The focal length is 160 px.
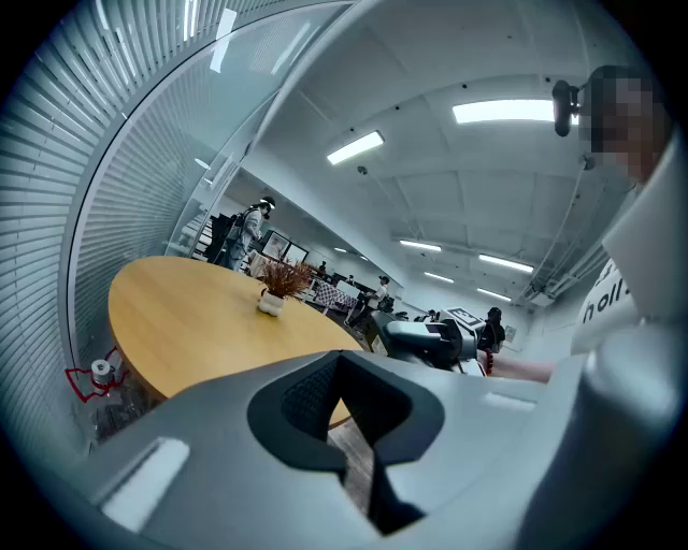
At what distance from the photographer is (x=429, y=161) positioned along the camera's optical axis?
96.70 inches

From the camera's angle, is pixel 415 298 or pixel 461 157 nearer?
pixel 461 157

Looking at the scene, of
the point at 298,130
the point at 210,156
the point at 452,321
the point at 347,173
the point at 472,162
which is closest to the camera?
the point at 452,321

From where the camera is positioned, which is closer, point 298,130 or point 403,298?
point 298,130

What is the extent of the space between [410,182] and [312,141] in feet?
7.97

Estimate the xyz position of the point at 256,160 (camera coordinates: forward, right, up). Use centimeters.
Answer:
(256.1, -166.5, 222.2)

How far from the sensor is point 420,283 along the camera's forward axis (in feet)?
18.21

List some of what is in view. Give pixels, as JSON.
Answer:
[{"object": "table", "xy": [192, 322]}]

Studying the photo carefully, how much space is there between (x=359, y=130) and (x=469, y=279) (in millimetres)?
5884

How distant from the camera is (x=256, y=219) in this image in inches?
78.40

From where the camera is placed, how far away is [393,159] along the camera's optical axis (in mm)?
2840

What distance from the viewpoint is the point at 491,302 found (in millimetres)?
4679

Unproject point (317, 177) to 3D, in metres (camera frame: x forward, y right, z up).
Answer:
(3.787, -0.621, 2.488)

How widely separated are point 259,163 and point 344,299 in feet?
11.18

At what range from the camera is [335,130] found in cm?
262.1

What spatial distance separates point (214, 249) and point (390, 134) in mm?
3578

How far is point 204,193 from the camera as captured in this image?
4.247 ft

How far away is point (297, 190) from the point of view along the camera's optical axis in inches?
132.89
